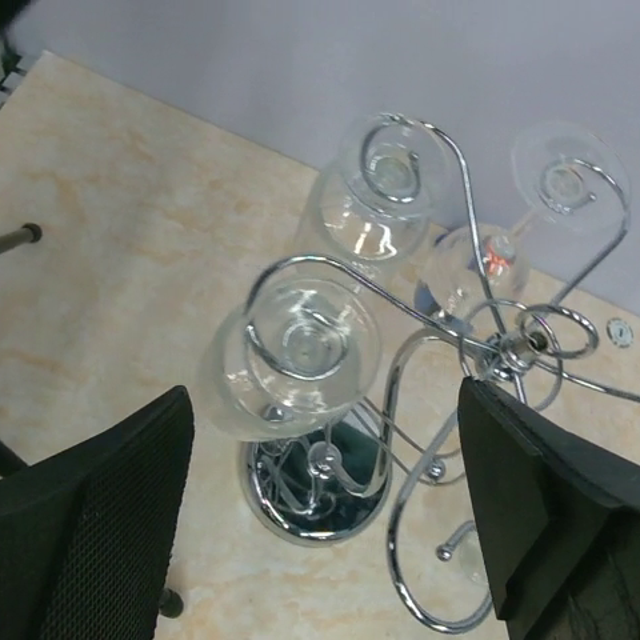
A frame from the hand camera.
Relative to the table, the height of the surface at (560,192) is 335 mm.
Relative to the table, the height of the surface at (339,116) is 85 mm.
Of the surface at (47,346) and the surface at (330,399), the surface at (330,399) is higher.
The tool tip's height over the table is 399 mm.
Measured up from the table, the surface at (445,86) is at 177 mm.
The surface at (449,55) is 208 mm above the table.
